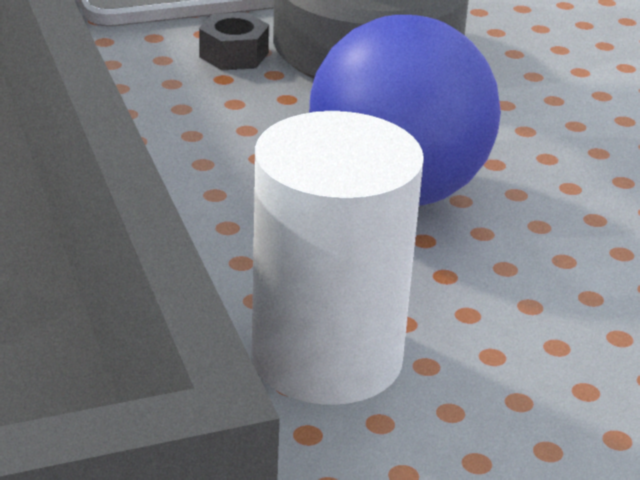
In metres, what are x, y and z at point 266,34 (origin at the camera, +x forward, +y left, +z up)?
(0.566, 0.022, 0.085)

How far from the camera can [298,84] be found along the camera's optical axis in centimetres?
55.3

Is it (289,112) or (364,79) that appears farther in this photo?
(289,112)

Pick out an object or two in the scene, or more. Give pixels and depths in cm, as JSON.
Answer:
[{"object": "nut", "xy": [234, 41], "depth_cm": 55.3}, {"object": "ball", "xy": [417, 93], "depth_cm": 43.7}]

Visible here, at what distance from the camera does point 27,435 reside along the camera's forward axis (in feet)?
0.877

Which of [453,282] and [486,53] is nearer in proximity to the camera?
[453,282]

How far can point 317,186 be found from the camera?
0.356 meters

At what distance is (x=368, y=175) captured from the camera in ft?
1.187

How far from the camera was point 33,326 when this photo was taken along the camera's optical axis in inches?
16.18

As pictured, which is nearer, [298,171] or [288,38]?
[298,171]

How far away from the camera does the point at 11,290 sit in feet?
1.395

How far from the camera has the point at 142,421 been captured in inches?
10.71

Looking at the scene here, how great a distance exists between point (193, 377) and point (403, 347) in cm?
12.9

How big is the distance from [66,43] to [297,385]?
123mm

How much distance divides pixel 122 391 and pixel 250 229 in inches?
4.14

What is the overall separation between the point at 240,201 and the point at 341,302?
117 millimetres

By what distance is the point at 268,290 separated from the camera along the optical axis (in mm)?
380

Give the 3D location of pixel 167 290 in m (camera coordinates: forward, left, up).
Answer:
(0.308, 0.034, -0.011)
